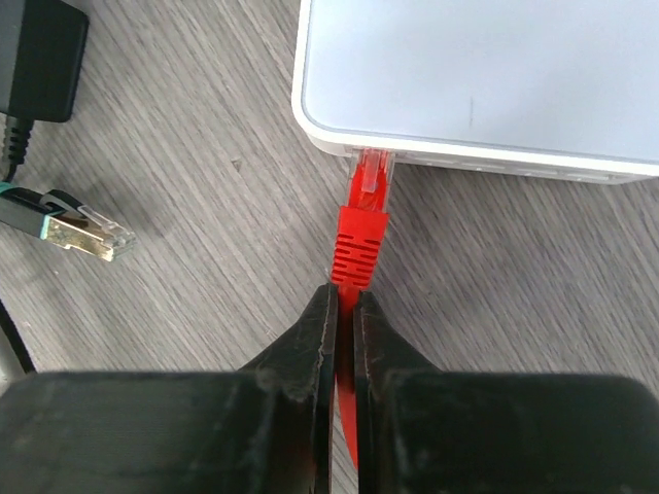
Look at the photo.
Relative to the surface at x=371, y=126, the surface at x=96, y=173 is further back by four centimetres.
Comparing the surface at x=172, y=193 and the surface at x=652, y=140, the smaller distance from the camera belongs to the surface at x=652, y=140.
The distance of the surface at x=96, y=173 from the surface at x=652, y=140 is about sixteen centimetres.
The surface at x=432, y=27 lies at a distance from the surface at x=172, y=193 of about ten centimetres.
